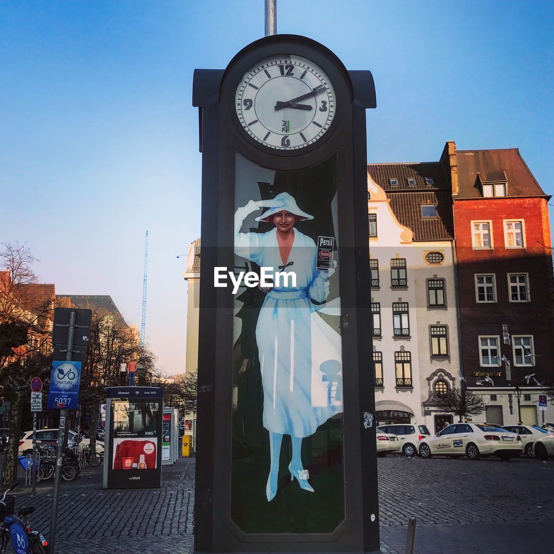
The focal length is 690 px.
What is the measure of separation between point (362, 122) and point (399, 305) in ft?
141

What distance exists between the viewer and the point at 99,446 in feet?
127

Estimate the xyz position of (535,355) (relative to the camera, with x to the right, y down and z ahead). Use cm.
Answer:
(1815, 552, 4850)

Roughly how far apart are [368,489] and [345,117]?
4.24 m

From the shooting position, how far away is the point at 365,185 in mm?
8125

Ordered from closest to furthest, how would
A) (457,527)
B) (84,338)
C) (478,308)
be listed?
(84,338) < (457,527) < (478,308)

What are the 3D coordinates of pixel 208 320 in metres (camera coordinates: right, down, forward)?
(-0.76, 0.48, 7.64)

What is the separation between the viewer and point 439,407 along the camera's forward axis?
47.9 m

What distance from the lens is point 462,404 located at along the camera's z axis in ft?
146

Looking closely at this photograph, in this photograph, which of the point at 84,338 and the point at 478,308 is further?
the point at 478,308

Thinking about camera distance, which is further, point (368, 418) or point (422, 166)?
point (422, 166)

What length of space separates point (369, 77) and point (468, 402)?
39782mm

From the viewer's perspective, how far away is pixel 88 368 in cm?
4306

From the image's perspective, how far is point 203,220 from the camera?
25.8 feet

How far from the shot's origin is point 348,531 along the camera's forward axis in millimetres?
7301

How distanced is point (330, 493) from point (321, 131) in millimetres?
4097

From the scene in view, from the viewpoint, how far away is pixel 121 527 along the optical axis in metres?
13.3

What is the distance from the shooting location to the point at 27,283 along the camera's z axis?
3092cm

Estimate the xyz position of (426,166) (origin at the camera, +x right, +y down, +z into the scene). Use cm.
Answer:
(1209, -891, 5578)

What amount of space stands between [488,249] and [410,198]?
24.0 ft

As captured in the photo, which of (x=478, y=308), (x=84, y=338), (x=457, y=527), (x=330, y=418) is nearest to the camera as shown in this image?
(x=330, y=418)

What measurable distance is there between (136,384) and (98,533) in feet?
145

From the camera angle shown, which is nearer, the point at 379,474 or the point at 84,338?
the point at 84,338
